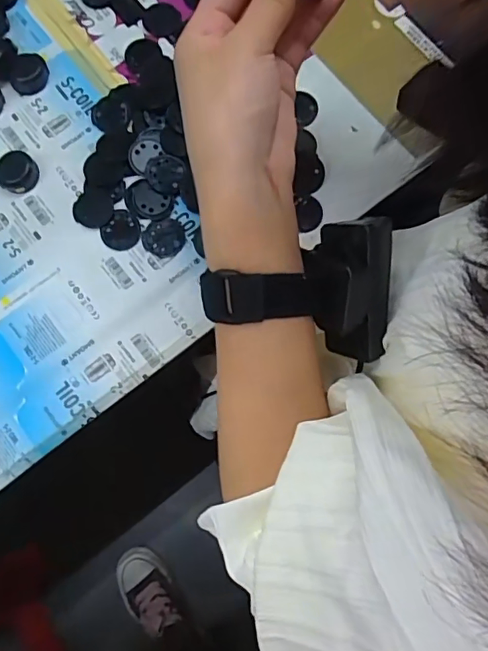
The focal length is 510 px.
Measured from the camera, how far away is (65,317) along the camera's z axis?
35.1cm

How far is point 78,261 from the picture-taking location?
361 millimetres

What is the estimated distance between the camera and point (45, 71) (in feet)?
1.257

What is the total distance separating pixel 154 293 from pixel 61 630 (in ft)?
2.685

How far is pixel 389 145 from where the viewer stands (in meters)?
0.397

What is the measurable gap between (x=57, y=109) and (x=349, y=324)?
0.950 feet

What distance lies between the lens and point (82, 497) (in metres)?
0.962

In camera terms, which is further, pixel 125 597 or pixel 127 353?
pixel 125 597

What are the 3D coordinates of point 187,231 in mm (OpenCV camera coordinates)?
(-43, -69, 370)

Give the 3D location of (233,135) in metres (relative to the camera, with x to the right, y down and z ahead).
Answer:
(-0.005, -0.080, 0.216)

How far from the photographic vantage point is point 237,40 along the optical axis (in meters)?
0.222

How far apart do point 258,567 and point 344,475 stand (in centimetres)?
5.7

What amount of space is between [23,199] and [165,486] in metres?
0.784

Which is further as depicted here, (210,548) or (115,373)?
(210,548)

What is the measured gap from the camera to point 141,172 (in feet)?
1.220

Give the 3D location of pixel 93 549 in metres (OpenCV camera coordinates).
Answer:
(-0.300, 0.445, 0.967)

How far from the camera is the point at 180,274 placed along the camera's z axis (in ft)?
1.191

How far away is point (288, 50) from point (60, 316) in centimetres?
22.1

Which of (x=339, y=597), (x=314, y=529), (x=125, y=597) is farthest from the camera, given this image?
(x=125, y=597)

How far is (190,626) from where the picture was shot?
926 millimetres

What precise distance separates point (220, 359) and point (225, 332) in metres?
0.014

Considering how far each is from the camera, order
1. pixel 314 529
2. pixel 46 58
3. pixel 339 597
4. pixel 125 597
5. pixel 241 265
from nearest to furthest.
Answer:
pixel 339 597, pixel 314 529, pixel 241 265, pixel 46 58, pixel 125 597
